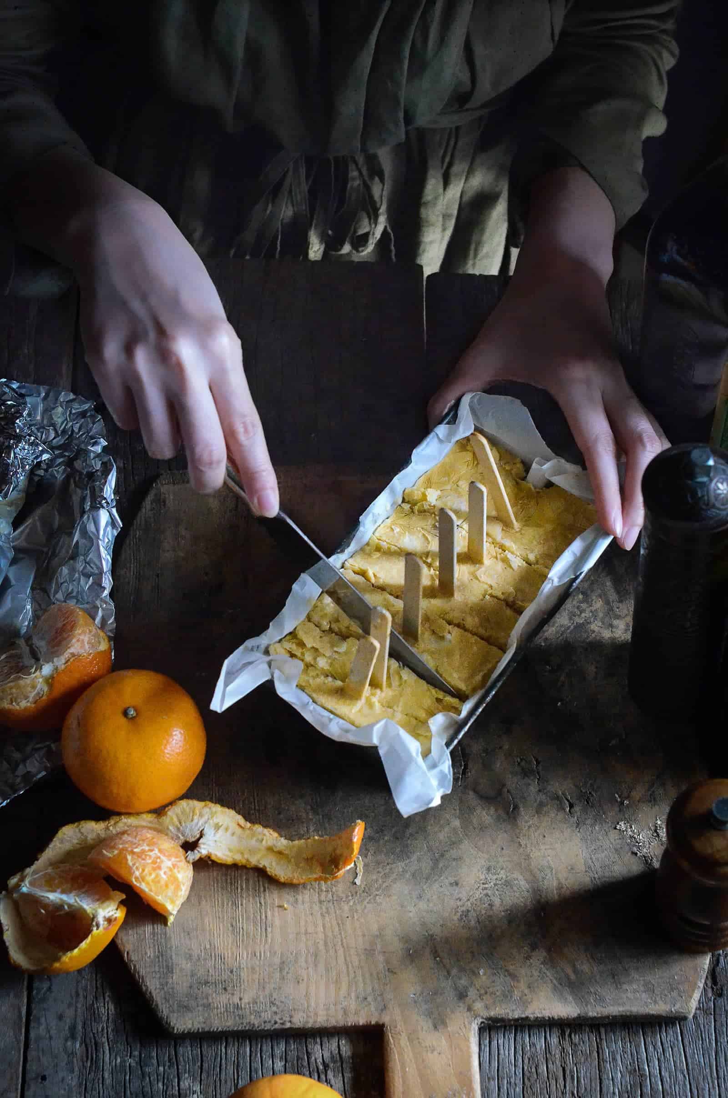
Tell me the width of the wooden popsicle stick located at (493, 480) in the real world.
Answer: 0.8 cm
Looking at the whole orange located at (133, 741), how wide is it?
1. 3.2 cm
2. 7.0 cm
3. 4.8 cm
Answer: 2
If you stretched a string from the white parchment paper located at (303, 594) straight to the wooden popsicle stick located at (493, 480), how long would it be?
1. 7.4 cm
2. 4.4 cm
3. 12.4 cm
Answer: 3
